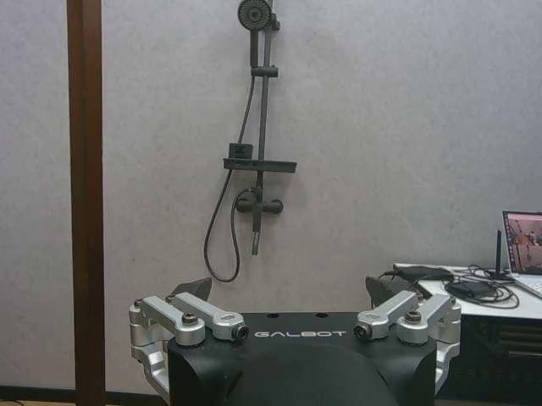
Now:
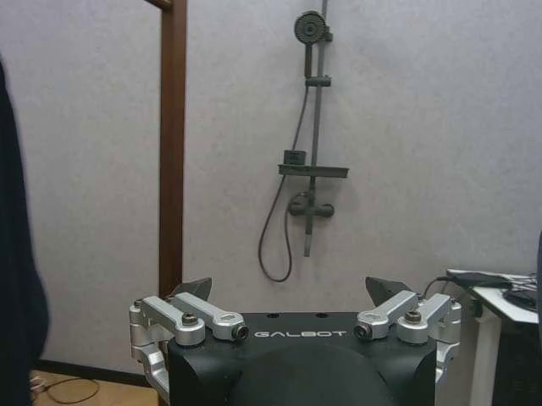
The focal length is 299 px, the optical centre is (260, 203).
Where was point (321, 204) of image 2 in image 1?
[269, 200]
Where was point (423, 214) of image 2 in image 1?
[370, 209]
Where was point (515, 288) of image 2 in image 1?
[456, 279]
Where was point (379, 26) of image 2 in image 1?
[327, 17]
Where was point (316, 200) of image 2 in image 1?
[264, 195]
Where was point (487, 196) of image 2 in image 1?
[430, 191]
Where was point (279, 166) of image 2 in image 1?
[225, 160]
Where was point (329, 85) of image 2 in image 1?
[276, 75]
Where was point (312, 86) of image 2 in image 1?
[259, 76]
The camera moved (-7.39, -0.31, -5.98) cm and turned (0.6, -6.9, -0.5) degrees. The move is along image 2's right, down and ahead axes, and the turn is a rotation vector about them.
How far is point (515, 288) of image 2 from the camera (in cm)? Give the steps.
Match in image 1: (456, 279)
Lens distortion: too large to triangulate
Depth by eye ≈ 93.8 cm
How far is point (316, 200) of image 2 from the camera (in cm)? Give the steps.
Match in image 1: (264, 195)
Lens distortion: small
With the camera's turn undone = (264, 195) rotated by (-0.6, 6.9, 0.5) degrees = (300, 198)
Disparity in x = 300 - 316 = -16 px
Pixels from centre = 300 - 260 = 40 px
Depth = (focal length * move right - pixels from centre * move ahead) / disparity = (299 * (-7.39) - 40 * (-5.98)) / (-16) = (-2209.61 - (-239.2)) / (-16) = -1970.41 / (-16) = 123.2 cm
